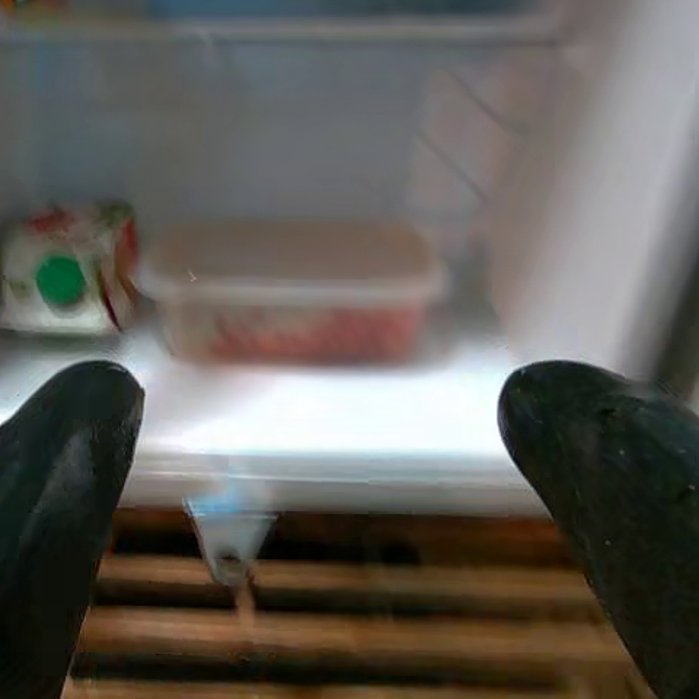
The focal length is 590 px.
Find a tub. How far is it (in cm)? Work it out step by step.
Location: (290, 291)
Opposite edges: (143, 293), (440, 293)
Span in the image = 440 − 143 = 297 px
Actual span ≈ 17.5 cm
Depth = focal length × actual span ÷ span in the image = 590 × 17.5 ÷ 297 = 34.8 cm
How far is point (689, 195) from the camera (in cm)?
23.0
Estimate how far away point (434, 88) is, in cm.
39.2
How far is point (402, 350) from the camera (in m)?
0.36
